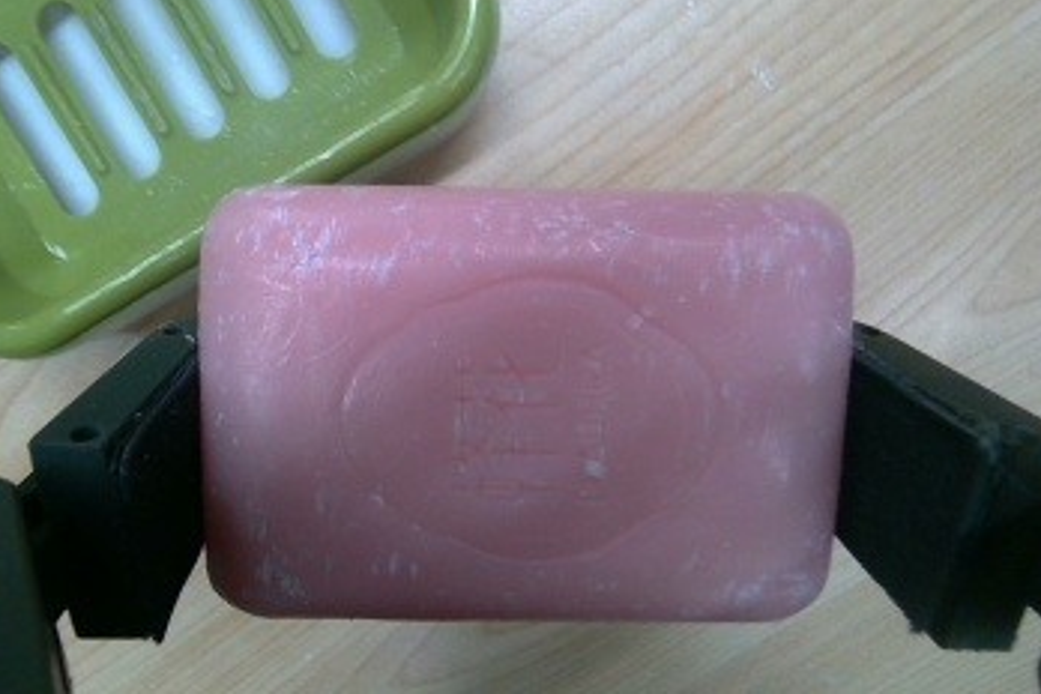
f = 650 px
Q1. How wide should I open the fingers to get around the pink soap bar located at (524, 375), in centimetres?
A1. 4.8 centimetres

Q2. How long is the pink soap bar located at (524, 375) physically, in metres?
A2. 0.072 metres

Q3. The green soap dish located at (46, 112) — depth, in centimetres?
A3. 14.4 centimetres

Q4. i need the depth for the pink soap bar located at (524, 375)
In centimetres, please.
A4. 7.0 centimetres

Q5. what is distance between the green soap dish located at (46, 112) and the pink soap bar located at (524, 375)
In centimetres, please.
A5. 13.4 centimetres

